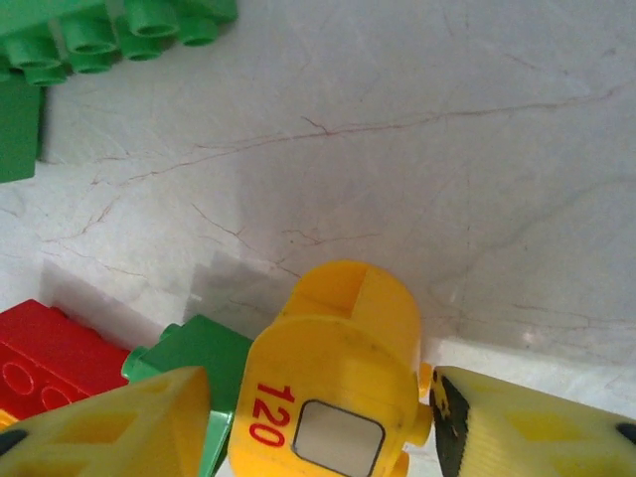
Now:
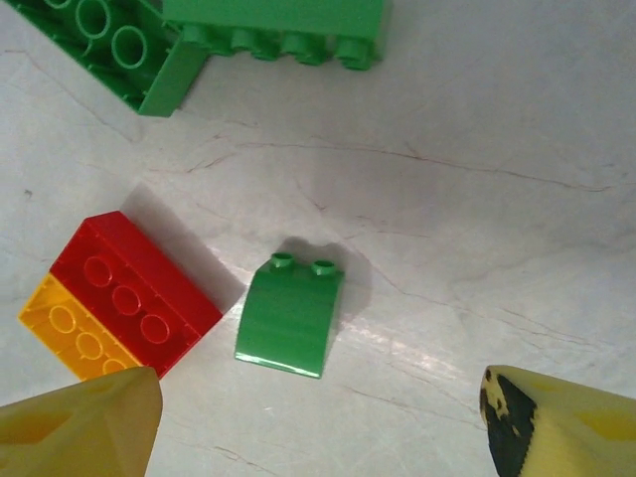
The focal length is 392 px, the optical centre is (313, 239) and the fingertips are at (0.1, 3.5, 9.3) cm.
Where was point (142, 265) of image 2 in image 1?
[55, 360]
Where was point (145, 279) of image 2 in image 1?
[60, 375]
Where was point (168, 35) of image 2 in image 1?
out of view
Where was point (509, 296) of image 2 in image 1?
[515, 285]
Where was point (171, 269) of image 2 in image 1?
[100, 350]
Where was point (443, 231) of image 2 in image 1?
[395, 220]
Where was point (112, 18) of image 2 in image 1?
out of view
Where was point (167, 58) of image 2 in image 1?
out of view
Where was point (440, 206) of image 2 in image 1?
[380, 187]
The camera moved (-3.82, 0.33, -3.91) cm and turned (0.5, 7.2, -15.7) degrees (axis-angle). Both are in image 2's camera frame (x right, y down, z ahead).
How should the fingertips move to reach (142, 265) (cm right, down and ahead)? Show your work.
Same point in image 1: (55, 360)
Lens distortion: small
Without the rotation = (55, 360) rotated by (-0.5, -7.2, 15.7) degrees = (-50, 287)
Disparity in x = -50 - 142 = -192 px
Pixels from centre = -50 - 313 = -363 px
Depth = (focal length * move right - pixels from centre * move ahead) / disparity = (392 * (-3.82) - (-363) * (-3.91)) / (-192) = (-1497.44 - 1419.33) / (-192) = -2916.77 / (-192) = 15.2 cm
Right of the camera = (x - centre x) * depth / focal length = (142 - 313) * 15.2 / 392 = -6.6 cm
Down from the camera = (y - centre y) * depth / focal length = (265 - 239) * 15.2 / 392 = 1.0 cm
Offset = (right, down, depth) - fingertips = (-6.6, 1.0, 15.2) - (0.1, 3.5, 9.3) = (-6.7, -2.5, 5.9) cm
Between the fingers? no
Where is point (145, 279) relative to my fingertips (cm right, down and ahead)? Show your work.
Same point in image 1: (60, 375)
Lens distortion: small
Without the rotation = (60, 375) rotated by (-0.5, -7.2, 15.7) degrees = (-49, 304)
Disparity in x = -49 - 145 = -194 px
Pixels from centre = -49 - 313 = -362 px
Depth = (focal length * move right - pixels from centre * move ahead) / disparity = (392 * (-3.82) - (-362) * (-3.91)) / (-194) = (-1497.44 - 1415.42) / (-194) = -2912.86 / (-194) = 15.0 cm
Right of the camera = (x - centre x) * depth / focal length = (145 - 313) * 15.0 / 392 = -6.4 cm
Down from the camera = (y - centre y) * depth / focal length = (279 - 239) * 15.0 / 392 = 1.5 cm
Offset = (right, down, depth) - fingertips = (-6.4, 1.5, 15.0) - (0.1, 3.5, 9.3) = (-6.5, -2.0, 5.7) cm
Between the fingers? no
